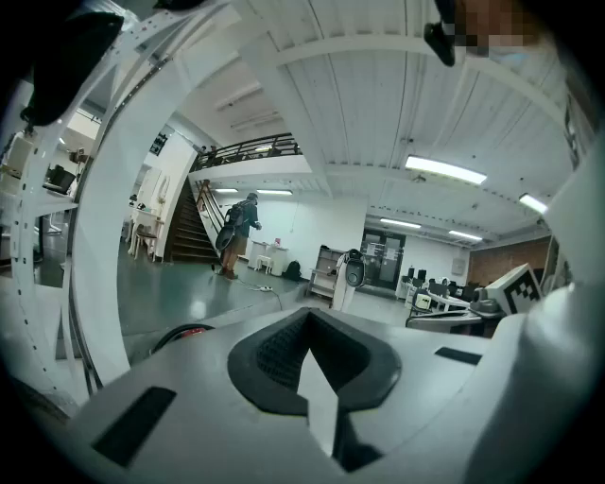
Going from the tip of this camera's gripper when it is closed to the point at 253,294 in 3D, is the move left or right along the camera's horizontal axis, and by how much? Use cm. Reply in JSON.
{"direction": "left", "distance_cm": 75.4}

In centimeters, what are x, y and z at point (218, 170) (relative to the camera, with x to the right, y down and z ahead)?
(-268.6, -219.2, 378.7)

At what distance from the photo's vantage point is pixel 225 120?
5121mm

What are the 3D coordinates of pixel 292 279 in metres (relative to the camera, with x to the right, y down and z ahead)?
(-0.321, 0.980, 3.548)

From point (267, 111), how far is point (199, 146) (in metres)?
3.46

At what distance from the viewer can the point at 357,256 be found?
7.700 feet

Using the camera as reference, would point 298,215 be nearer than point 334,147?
No

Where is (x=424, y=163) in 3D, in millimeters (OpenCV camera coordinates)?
(1486, -969, 1332)

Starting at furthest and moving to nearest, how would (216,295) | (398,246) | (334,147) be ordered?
(398,246) > (334,147) > (216,295)

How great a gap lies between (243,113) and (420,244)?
9.38 metres

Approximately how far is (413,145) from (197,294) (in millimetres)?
3426

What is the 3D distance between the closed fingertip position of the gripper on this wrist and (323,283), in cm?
351.9

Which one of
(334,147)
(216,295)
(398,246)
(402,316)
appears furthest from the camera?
(398,246)

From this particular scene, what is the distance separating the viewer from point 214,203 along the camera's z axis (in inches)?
152.58

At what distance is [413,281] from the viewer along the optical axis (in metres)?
3.71

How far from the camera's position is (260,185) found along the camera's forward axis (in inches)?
171.04

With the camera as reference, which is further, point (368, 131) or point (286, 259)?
point (286, 259)

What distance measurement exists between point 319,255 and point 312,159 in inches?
88.17

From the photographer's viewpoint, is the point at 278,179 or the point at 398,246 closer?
the point at 278,179

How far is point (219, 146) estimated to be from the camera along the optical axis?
566.0 cm

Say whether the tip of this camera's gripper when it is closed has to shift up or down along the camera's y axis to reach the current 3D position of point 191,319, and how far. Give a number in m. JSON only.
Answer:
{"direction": "down", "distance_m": 0.603}

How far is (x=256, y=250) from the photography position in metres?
3.71

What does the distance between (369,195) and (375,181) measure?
711mm

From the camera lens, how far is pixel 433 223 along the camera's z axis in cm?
351.8

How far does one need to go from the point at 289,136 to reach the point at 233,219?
9.138 feet

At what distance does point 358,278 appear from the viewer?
2213mm

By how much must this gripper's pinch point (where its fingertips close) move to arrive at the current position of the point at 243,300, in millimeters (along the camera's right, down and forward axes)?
(-783, 692, 1526)
